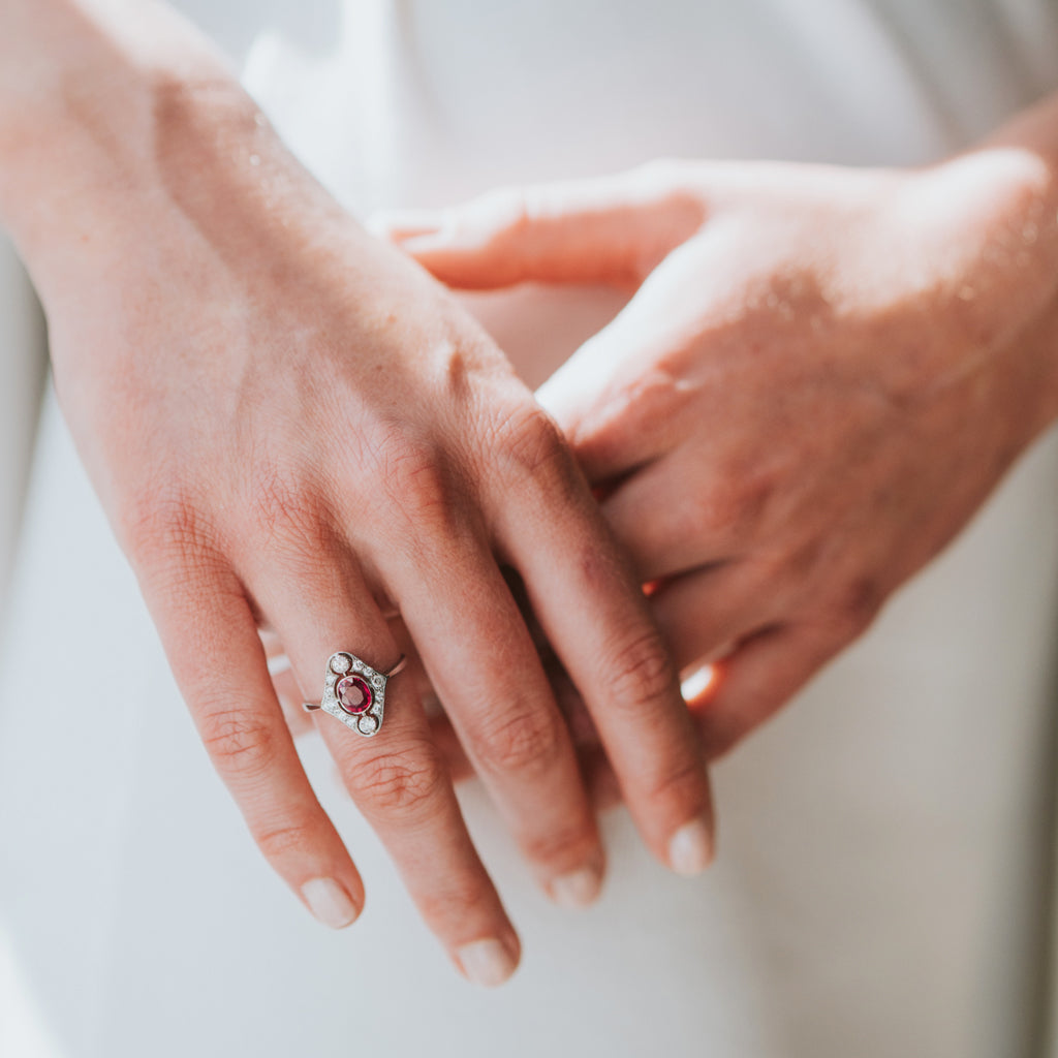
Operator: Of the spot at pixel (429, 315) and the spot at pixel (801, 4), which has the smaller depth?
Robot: The spot at pixel (429, 315).
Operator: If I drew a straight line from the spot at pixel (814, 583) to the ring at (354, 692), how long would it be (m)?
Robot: Approx. 0.112 m.
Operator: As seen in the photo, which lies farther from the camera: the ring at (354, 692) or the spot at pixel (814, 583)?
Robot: The spot at pixel (814, 583).
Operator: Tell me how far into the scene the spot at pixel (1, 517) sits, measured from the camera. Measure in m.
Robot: Approx. 0.380 m.
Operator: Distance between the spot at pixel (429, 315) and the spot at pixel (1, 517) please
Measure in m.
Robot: Approx. 0.138 m.
